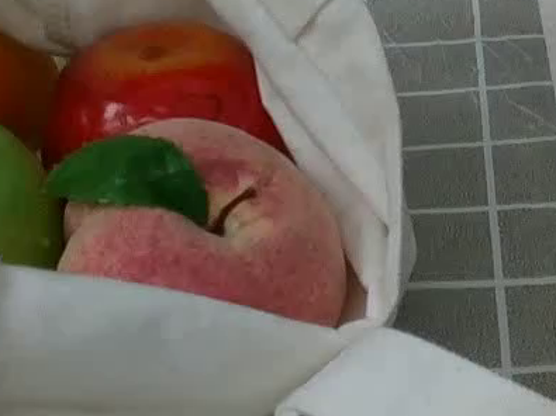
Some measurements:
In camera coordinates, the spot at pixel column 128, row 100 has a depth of 33.2 centimeters.
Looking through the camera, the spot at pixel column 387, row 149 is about 28.7 centimeters away.
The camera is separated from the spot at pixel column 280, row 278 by 28.5 centimeters.
